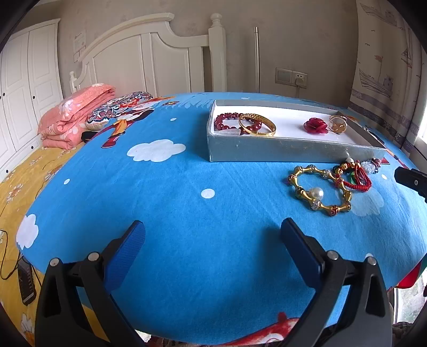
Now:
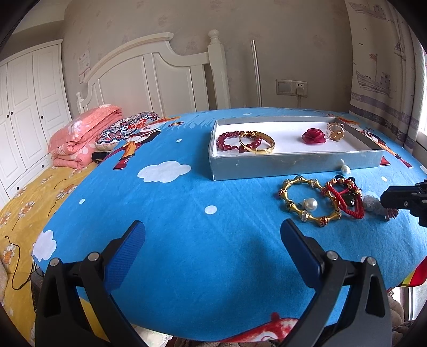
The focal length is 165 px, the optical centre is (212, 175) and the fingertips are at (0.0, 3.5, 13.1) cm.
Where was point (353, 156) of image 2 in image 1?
[357, 150]
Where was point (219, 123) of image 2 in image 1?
[217, 103]
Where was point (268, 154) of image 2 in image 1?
[270, 138]
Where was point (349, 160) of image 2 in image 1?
[352, 153]
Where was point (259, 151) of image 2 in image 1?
[259, 134]
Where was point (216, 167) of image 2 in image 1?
[214, 147]
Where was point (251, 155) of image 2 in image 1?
[252, 136]
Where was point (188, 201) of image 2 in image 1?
[183, 182]
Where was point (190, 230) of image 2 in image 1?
[185, 216]
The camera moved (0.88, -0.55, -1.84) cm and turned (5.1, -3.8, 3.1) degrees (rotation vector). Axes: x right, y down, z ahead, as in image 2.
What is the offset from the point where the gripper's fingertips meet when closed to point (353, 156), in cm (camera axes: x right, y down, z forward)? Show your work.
Same point in image 1: (357, 150)
Lens distortion: too large to triangulate
Estimated depth ≈ 16.7 cm
Right of the camera ≈ 19.7 cm
Down from the camera ≈ -2.7 cm
Offset = (right, down, depth) − fingertips = (19.7, -2.7, 16.7) − (0.0, 3.5, 13.1) = (19.7, -6.2, 3.6) cm
Between the fingers? no
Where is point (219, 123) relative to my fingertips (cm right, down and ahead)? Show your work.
Same point in image 1: (217, 103)
Lens distortion: small
Corrected for the turn = (217, 103) rotated by (-5.1, 3.8, -3.1) degrees = (224, 119)
Disparity in x = 224 − 219 = 5 px, too small to triangulate
Estimated depth ≈ 32.8 cm
Right of the camera ≈ 1.3 cm
Down from the camera ≈ -10.8 cm
Offset = (right, down, depth) − fingertips = (1.3, -10.8, 32.8) − (0.0, 3.5, 13.1) = (1.3, -14.3, 19.7) cm
Between the fingers? no
